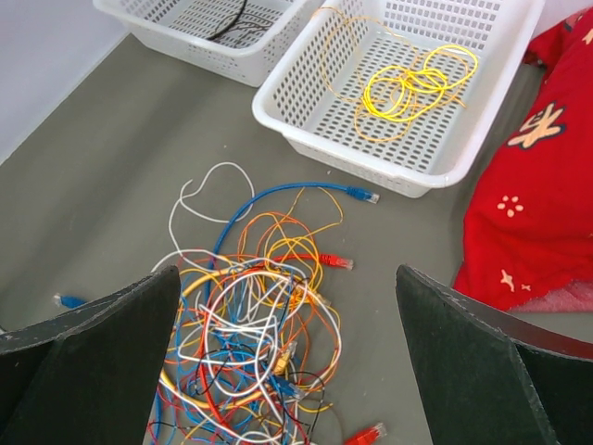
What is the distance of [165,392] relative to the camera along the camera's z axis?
414 mm

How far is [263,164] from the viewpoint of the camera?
0.532 metres

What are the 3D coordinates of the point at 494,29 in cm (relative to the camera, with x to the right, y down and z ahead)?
(28.6, -28.4, 51.9)

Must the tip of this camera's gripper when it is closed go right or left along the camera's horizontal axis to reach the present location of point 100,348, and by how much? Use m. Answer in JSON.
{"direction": "left", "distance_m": 0.044}

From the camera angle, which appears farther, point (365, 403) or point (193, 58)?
point (193, 58)

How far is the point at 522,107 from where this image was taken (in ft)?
1.681

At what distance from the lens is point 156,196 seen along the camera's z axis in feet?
1.754

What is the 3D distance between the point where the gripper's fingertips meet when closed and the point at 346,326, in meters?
0.293

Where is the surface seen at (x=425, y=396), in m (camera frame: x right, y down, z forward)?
(0.042, 0.056, 0.118)

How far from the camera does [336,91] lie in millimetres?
562

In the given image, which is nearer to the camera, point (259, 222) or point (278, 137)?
point (259, 222)

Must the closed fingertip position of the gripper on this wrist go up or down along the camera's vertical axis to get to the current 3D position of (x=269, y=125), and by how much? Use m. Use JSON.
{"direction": "up", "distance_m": 0.138}

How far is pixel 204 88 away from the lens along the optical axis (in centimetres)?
61.7

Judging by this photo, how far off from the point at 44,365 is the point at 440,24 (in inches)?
25.57

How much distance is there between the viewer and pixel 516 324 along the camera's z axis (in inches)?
3.46

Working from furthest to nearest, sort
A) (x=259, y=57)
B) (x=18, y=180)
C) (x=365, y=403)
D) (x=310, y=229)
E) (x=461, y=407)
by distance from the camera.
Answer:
(x=18, y=180), (x=259, y=57), (x=310, y=229), (x=365, y=403), (x=461, y=407)

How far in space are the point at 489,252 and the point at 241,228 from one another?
303 millimetres

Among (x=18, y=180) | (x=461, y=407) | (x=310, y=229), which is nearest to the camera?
(x=461, y=407)

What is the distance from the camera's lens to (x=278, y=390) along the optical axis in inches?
14.55

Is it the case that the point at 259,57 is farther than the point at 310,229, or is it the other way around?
the point at 259,57

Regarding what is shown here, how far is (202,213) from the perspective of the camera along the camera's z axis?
511 mm

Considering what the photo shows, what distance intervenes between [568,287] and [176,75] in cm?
65.8

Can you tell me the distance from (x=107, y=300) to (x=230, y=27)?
2.262ft

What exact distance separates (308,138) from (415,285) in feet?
1.022

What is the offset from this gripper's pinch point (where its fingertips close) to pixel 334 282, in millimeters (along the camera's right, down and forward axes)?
(51, 49, 294)

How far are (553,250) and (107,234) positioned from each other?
0.570m

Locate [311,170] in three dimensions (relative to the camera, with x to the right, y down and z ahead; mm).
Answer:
(22, -79, 517)
